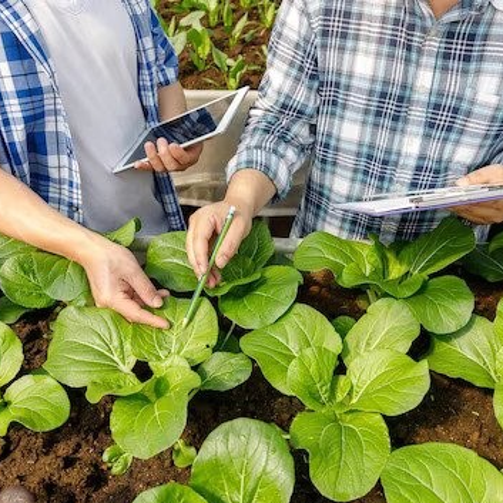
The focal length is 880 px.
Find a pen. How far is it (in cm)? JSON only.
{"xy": [208, 270], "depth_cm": 107.1}
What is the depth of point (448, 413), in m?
1.054
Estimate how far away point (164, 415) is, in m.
0.931
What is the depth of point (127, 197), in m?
1.459
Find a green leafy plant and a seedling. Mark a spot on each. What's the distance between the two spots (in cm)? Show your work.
Green leafy plant: at (116, 374), depth ~ 101.8 cm
Seedling: at (344, 395), depth ~ 99.2 cm
Offset across the image ~ 26.2 cm
Depth offset = 101.8 - 99.2 = 2.6 cm
Distance = sqrt(offset across the image**2 + depth offset**2) = sqrt(26.2**2 + 2.6**2) = 26.3 cm
